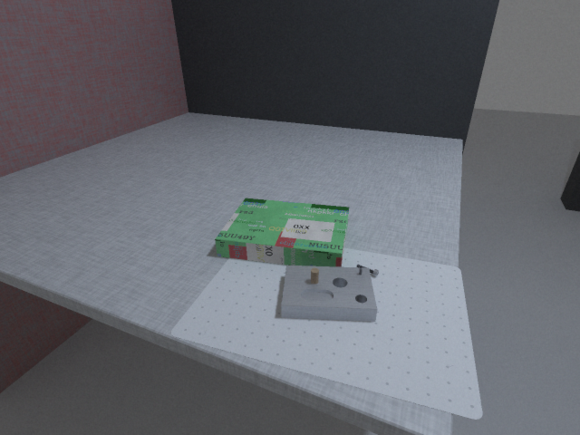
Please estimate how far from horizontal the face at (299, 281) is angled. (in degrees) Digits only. 0
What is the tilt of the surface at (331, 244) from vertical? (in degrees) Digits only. 90
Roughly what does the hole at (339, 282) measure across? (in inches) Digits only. 0.9
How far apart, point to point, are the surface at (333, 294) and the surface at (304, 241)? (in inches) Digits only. 4.7
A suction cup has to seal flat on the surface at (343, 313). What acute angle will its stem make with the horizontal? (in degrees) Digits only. 1
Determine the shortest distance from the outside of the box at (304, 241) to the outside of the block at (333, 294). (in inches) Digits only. 0.6
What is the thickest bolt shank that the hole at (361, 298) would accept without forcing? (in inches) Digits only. 0.7
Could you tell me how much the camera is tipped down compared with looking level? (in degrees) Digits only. 30
